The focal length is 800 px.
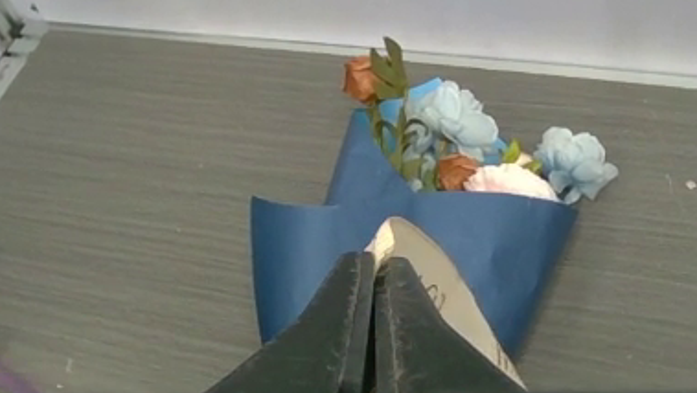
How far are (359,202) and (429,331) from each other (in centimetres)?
48.6

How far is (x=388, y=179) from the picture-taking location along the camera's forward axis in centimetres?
60.8

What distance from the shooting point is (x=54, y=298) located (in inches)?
27.84

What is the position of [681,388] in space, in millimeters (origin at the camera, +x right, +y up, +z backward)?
(233, -134, -547)

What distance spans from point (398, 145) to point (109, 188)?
0.304 meters

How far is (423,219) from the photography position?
0.563 m

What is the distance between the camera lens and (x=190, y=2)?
84.9 centimetres

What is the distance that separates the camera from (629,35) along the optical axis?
2.293 ft

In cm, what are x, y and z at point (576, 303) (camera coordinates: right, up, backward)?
(17.4, -8.2, -60.0)

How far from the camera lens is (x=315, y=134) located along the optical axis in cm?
75.2

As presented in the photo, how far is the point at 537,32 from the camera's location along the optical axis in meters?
0.728

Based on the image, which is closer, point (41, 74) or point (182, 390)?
point (182, 390)

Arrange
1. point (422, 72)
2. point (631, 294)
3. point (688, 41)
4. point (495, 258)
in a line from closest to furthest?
1. point (495, 258)
2. point (631, 294)
3. point (688, 41)
4. point (422, 72)

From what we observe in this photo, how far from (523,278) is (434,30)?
0.313 meters

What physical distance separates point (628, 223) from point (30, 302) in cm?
51.3

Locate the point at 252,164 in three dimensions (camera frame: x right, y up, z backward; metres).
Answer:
(-0.088, 0.030, -0.748)

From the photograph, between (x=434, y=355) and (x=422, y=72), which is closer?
(x=434, y=355)

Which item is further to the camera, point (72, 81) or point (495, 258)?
point (72, 81)

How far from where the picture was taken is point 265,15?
0.830 metres

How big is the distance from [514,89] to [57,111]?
473 mm

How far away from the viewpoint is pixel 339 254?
57.0cm

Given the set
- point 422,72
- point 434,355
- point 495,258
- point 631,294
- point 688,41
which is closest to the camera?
point 434,355

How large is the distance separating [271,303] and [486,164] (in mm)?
198
